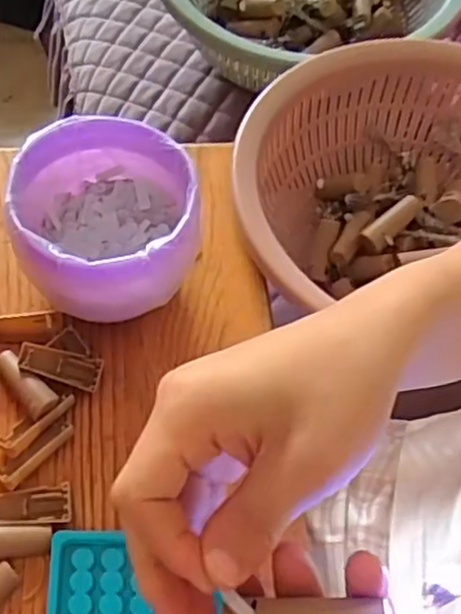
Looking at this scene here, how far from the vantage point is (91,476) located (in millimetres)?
387

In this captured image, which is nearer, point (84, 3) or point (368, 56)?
point (368, 56)

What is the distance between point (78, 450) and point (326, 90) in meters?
0.356

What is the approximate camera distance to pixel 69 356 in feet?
1.337

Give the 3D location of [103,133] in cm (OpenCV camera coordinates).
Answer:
(-7.9, -10.6, 41.7)

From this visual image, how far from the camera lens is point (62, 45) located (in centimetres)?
81.6

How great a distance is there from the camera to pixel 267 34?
0.648 m

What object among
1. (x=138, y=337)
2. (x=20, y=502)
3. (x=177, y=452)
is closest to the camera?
(x=177, y=452)

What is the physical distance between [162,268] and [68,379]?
0.302ft

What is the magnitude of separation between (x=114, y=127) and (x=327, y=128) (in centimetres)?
23.8

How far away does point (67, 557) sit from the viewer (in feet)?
1.149

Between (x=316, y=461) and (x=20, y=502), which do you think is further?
(x=20, y=502)

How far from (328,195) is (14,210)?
0.308m

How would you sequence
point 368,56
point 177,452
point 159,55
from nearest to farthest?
point 177,452, point 368,56, point 159,55

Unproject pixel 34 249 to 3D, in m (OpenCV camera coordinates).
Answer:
(-0.107, -0.031, 0.362)

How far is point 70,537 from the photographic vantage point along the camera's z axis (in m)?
0.353

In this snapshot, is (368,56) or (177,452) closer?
(177,452)

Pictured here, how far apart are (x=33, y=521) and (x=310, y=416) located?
21.5 centimetres

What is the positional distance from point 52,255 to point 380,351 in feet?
0.646

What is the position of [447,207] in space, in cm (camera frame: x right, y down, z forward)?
(16.4, -7.5, 55.3)

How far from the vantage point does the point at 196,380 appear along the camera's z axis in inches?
8.40

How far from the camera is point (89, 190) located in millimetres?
439

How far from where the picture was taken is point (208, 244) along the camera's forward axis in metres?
0.477
